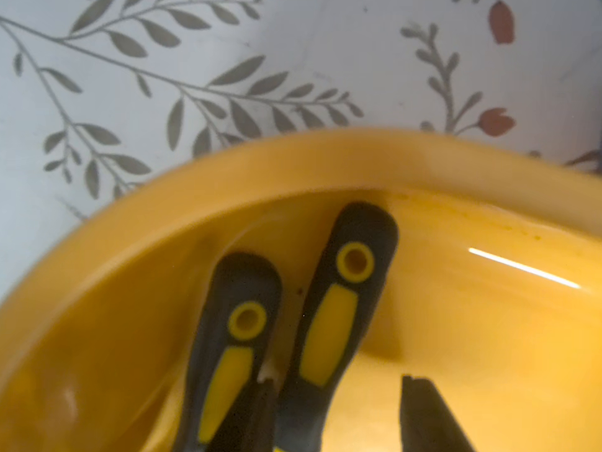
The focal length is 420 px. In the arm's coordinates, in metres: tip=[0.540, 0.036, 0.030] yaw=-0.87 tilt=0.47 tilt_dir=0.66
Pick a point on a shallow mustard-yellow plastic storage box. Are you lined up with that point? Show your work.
Shallow mustard-yellow plastic storage box: at (600, 316)
Where the gripper would land: (332, 398)
Gap right in the image ≈ 0.068 m
Gap up in the image ≈ 0.014 m
Image right, in the arm's axes = (cos(yaw), sin(yaw)) = (cos(-0.87), sin(-0.87)) = (0.645, -0.764)
Image up, in the arm's axes = (-sin(yaw), cos(yaw)) = (0.764, 0.645)
Move = gap right × image right + gap up × image up = 0.068 × (0.645, -0.764) + 0.014 × (0.764, 0.645) = (0.055, -0.043) m
Goal = tip + move = (0.540, 0.036) + (0.055, -0.043) = (0.595, -0.007) m
Length of the move = √(0.055² + (-0.043)²) = 0.070 m
Lined up (within 0.02 m)? 0.070 ≥ 0.02, so no
